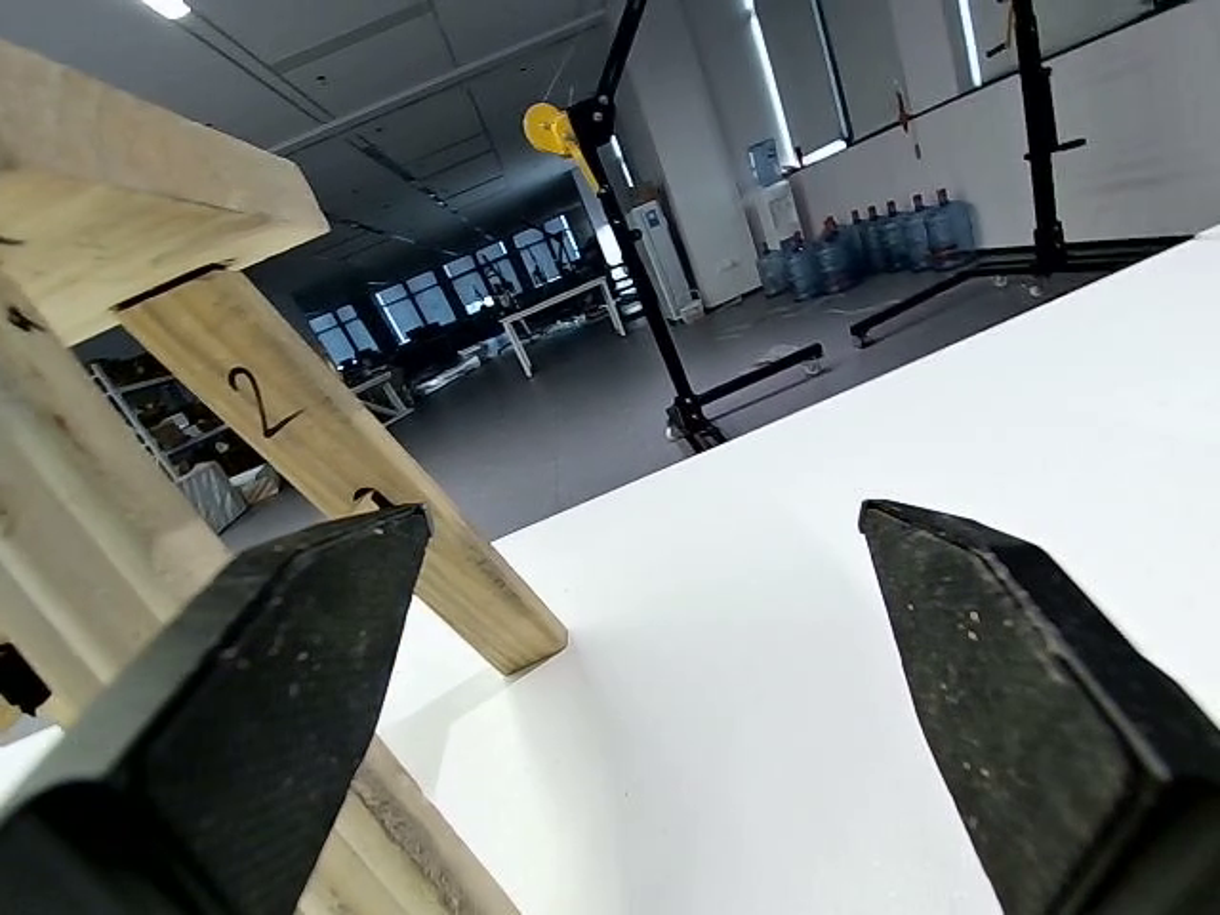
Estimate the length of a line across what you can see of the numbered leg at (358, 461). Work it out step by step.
Physical span ≈ 4.2 cm
Endpoints: (315, 506), (387, 433)
Span in pixels = √((387 − 315)² + (506 − 433)²) = 103 px
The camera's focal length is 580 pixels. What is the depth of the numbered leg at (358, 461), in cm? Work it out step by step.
Distance = focal length × physical span ÷ span in pixels = 580 × 4.2 ÷ 103 = 23.7 cm
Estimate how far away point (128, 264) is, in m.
0.149
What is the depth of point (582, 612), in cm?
31.8
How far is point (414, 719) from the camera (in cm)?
29.0
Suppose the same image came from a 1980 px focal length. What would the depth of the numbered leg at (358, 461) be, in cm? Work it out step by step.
Distance = focal length × physical span ÷ span in pixels = 1980 × 4.2 ÷ 103 = 80.7 cm
